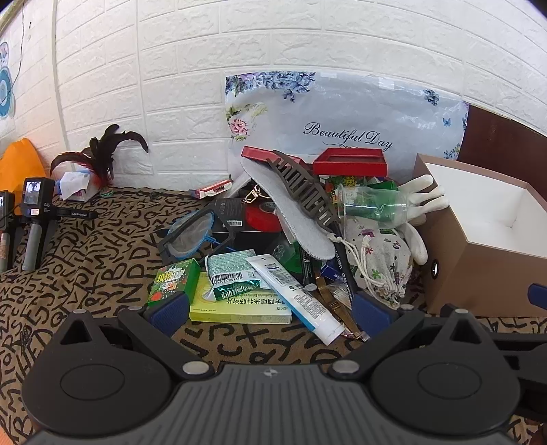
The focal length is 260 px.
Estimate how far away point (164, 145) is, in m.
0.53
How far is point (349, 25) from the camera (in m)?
0.34
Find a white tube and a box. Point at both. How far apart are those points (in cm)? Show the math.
White tube: at (308, 309), depth ≈ 25.8 cm
Box: at (471, 271), depth ≈ 21.2 cm
Offset across the image ≈ 18.5 cm
Depth offset = 25.8 − 21.2 = 4.6 cm
Total distance = √(offset across the image² + depth offset²) = √(18.5² + 4.6²) = 19.1 cm
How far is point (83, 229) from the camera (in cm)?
43.1
